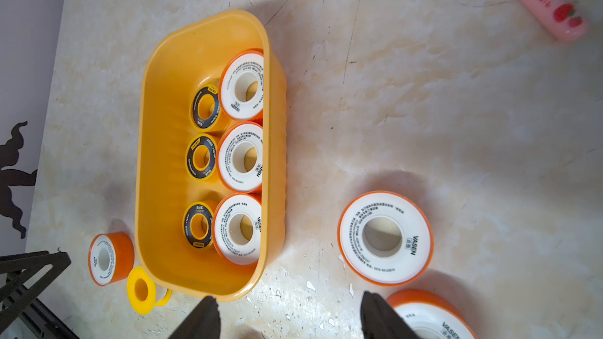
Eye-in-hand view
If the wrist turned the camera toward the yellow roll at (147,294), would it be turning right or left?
left
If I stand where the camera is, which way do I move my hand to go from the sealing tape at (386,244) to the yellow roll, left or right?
left
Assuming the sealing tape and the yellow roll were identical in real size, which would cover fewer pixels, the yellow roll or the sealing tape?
the yellow roll
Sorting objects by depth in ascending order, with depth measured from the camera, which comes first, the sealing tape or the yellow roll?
the sealing tape
